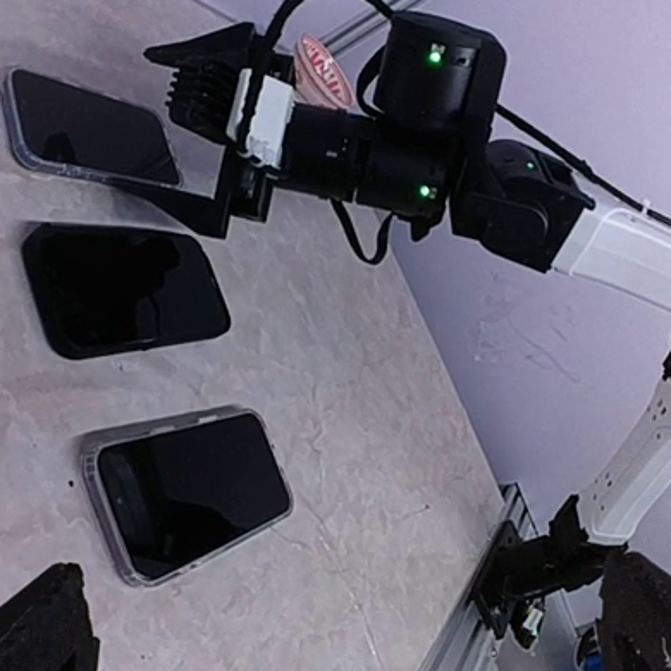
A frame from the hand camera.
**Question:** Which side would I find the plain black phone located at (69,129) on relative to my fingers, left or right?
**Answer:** Left

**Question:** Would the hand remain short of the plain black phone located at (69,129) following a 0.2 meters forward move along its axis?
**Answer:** Yes

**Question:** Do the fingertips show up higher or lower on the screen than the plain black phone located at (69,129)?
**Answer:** Lower

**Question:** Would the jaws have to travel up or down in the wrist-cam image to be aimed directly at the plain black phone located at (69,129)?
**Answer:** Up

